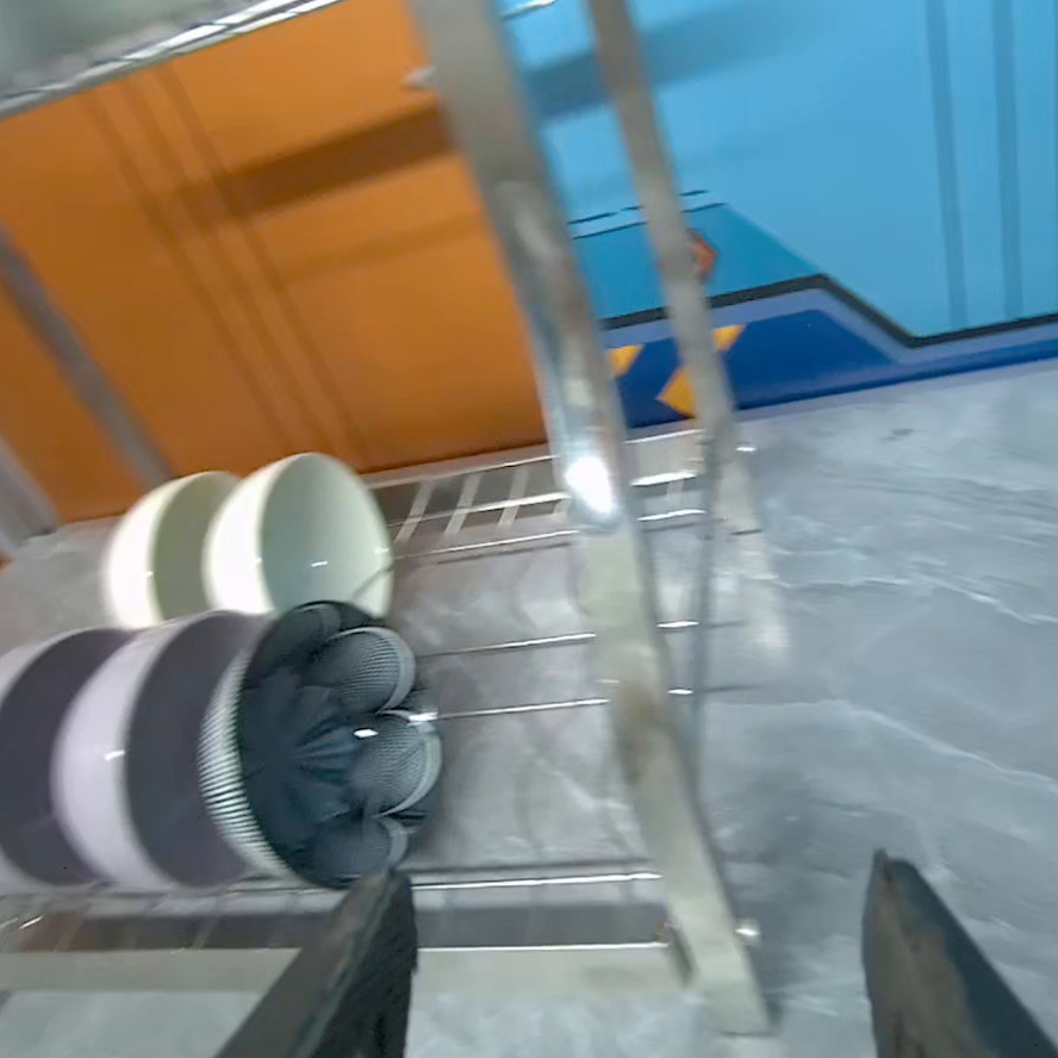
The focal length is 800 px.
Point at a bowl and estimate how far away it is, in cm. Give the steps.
Location: (297, 542)
Opposite edges: (208, 531), (388, 535)
Size in the image = √((388 - 208)² + (535 - 531)²) = 180 px
True size ≈ 11.3 cm
Distance from the camera = focal length · true size / size in the image = 800 · 11.3 / 180 = 50.2 cm
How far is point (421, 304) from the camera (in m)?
0.656
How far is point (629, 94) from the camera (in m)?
0.372
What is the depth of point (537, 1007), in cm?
32.4
